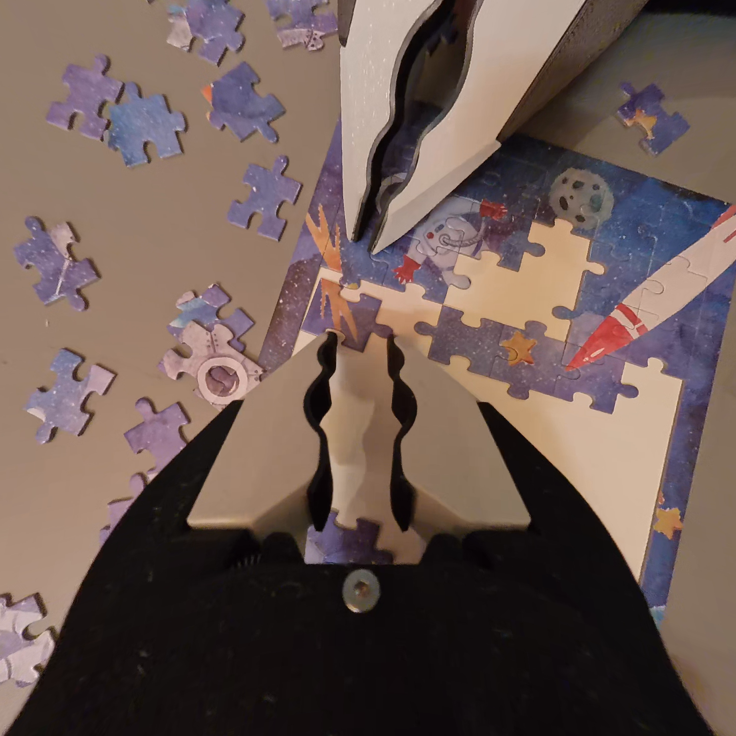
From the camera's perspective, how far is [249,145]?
16.0 cm

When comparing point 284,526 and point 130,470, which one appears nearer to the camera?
point 284,526

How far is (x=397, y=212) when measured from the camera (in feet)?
0.432

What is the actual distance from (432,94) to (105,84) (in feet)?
0.528

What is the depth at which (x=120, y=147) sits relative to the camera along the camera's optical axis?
155 mm

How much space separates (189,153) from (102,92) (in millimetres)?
50

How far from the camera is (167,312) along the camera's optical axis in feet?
0.497

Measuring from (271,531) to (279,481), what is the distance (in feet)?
0.035

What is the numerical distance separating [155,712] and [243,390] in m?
0.120

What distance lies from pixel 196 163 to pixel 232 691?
195 mm

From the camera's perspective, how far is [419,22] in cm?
10.0

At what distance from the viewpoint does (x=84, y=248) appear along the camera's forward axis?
0.152 m

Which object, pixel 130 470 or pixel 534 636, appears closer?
pixel 534 636

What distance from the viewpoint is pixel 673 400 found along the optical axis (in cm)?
16.0

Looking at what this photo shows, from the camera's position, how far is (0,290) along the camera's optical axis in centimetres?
14.8

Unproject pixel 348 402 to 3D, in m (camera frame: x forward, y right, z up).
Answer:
(0.152, -0.009, -0.017)

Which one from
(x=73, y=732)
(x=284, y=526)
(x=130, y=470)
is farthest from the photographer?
(x=130, y=470)

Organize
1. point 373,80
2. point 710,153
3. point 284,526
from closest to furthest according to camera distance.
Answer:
point 284,526 → point 373,80 → point 710,153

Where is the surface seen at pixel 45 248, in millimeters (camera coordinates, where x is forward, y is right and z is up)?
(150, -150, 55)

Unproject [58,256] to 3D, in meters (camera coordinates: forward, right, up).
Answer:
(0.150, -0.144, 0.051)

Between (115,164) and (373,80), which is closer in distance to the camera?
(373,80)

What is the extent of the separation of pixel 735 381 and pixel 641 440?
5.8 cm

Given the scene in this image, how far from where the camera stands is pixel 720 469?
15.8 centimetres
